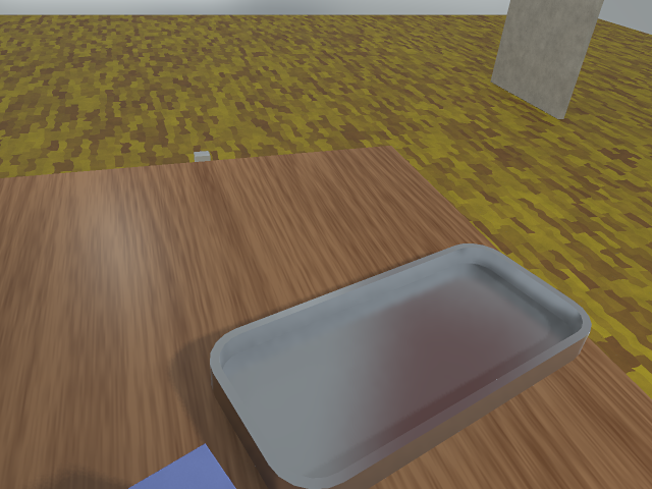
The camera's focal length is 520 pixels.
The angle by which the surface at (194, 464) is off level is 0 deg.
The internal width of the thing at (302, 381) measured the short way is 13.8 centimetres.
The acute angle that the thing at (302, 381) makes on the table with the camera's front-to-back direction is 54 deg.
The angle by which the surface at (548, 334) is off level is 0 deg.
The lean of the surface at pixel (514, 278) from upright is 1 deg.
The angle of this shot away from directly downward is 55 deg.
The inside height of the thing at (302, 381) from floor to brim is 2.0 centimetres.
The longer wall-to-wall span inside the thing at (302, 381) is 30.1 centimetres.
